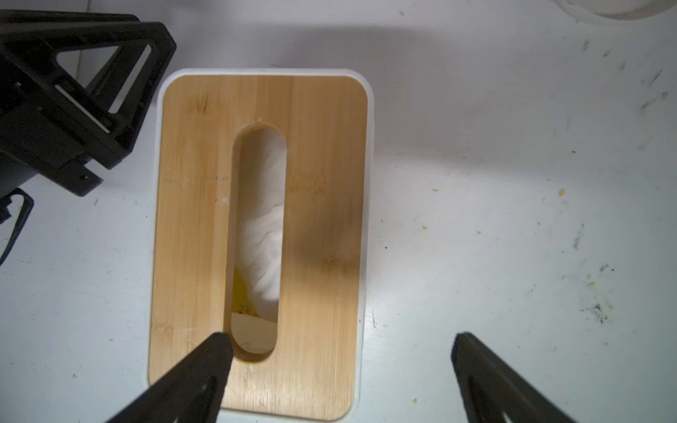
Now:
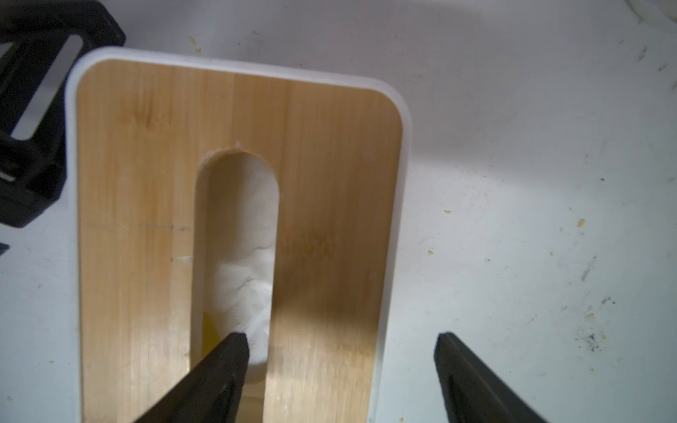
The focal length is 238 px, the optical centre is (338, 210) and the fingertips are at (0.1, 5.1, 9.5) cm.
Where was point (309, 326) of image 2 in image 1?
[309, 247]
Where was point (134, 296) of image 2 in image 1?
[190, 228]
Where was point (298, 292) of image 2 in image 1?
[301, 221]
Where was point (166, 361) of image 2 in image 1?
[206, 281]
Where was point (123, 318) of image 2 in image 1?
[182, 245]
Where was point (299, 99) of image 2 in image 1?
[298, 87]
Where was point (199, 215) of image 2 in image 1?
[234, 170]
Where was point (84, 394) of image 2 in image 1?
[153, 304]
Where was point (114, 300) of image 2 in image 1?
[177, 232]
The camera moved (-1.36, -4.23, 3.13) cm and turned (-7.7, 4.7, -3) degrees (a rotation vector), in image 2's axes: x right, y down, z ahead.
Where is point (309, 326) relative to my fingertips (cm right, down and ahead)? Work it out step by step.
Same point in image 1: (309, 247)
Lens distortion: small
Without the rotation = (309, 247) rotated by (7.7, -4.7, 3) degrees = (288, 213)
Parallax in y = 213 - 326 = -113 px
Pixels from centre = 213 - 210 = 3 px
Depth = (focal length * move down - pixels from centre * move ahead) / parallax = (238 * (-4.23) - 3 * 3.13) / (-113) = (-1006.74 - 9.39) / (-113) = -1016.13 / (-113) = 9.0 cm
Right of the camera: about -1.1 cm
Down from the camera: about 4.1 cm
From the fingertips = (right, down, depth) - fingertips = (-1.1, 4.1, 9.0) - (0.1, 5.1, 9.5) = (-1.2, -1.0, -0.5) cm
Is that point where the fingertips would close? maybe
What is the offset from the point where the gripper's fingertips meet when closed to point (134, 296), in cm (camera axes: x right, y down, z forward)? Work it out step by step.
Same point in image 1: (190, 228)
Lens distortion: small
Without the rotation = (190, 228) rotated by (7.7, -4.7, 3) degrees = (161, 187)
Parallax in y = 187 - 296 = -109 px
Pixels from centre = 187 - 210 = -23 px
Depth = (focal length * move down - pixels from centre * move ahead) / parallax = (238 * (-4.23) - (-23) * 3.13) / (-109) = (-1006.74 - (-71.99)) / (-109) = -934.75 / (-109) = 8.6 cm
Right of the camera: about -7.4 cm
Down from the camera: about 2.9 cm
From the fingertips = (right, down, depth) - fingertips = (-7.4, 2.9, 8.6) - (0.1, 5.1, 9.5) = (-7.5, -2.2, -0.9) cm
Is that point where the fingertips would close? no
